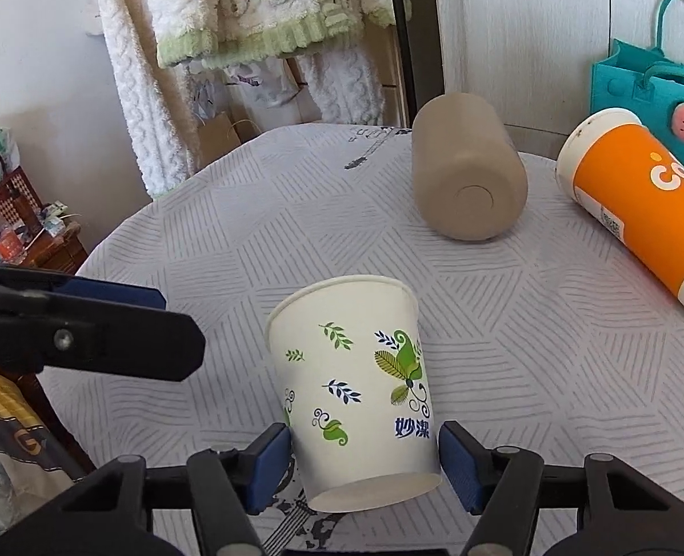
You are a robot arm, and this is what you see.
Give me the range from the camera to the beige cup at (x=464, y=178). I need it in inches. 9.5 inches
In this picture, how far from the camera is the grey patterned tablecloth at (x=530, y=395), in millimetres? 185 millimetres
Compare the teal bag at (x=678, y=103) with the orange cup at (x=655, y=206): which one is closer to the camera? The orange cup
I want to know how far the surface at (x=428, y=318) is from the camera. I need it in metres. 0.233 metres
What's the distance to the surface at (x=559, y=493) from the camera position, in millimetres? 74 millimetres
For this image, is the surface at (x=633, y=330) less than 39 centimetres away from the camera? Yes
